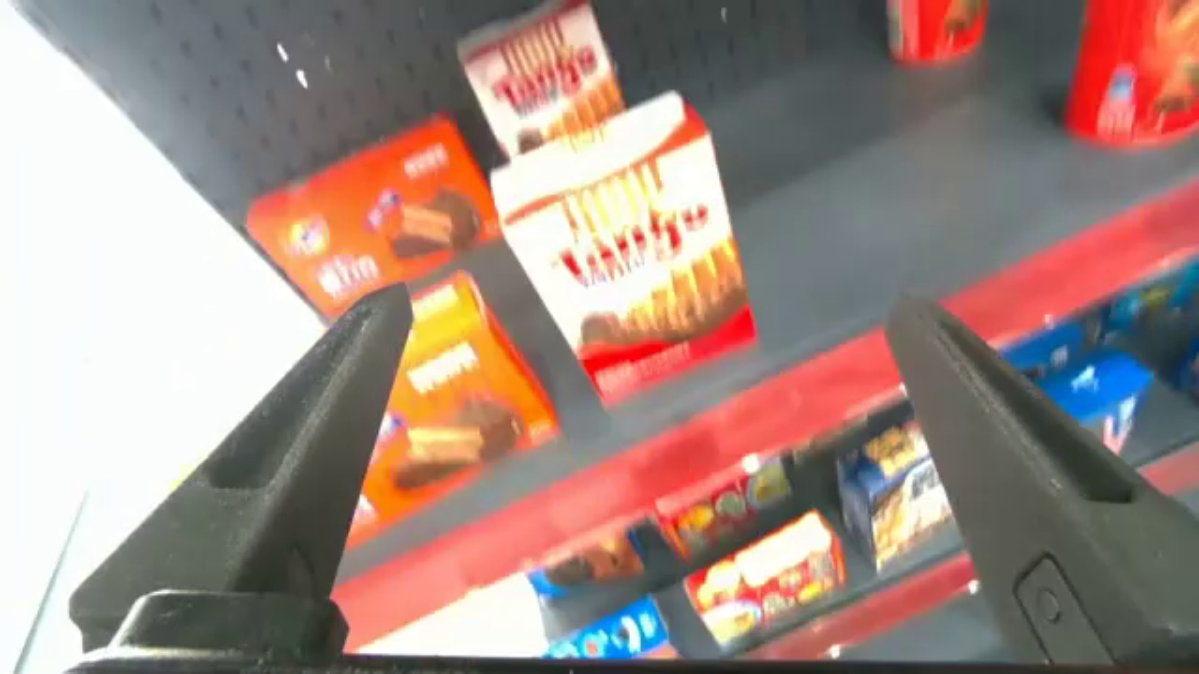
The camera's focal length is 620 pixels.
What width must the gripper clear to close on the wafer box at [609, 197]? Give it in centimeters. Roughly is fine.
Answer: ~9 centimeters.
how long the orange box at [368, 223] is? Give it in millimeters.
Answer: ~167 millimeters.
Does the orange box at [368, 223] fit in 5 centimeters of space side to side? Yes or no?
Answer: No.
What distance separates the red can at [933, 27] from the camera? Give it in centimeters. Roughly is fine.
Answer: ~46 centimeters.
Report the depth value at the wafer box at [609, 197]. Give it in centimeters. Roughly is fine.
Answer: ~25 centimeters.
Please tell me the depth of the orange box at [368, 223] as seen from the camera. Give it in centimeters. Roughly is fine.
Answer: ~47 centimeters.
